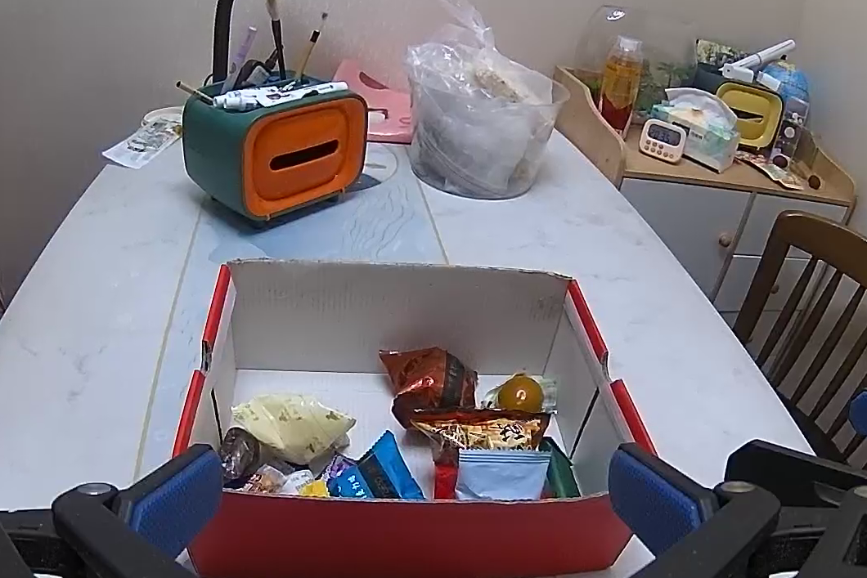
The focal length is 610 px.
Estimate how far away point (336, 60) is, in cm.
107.7
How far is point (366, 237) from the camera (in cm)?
70.9
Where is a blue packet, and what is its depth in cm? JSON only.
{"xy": [378, 479], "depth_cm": 38.4}
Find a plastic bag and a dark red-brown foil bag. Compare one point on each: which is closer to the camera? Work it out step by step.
Plastic bag: at (480, 118), depth ≈ 76.7 cm
Dark red-brown foil bag: at (431, 379), depth ≈ 44.4 cm
Compare the depths: 44.4 < 76.7
Closer: dark red-brown foil bag
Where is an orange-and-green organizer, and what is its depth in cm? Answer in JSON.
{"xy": [276, 156], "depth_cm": 65.5}
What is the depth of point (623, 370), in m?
0.564
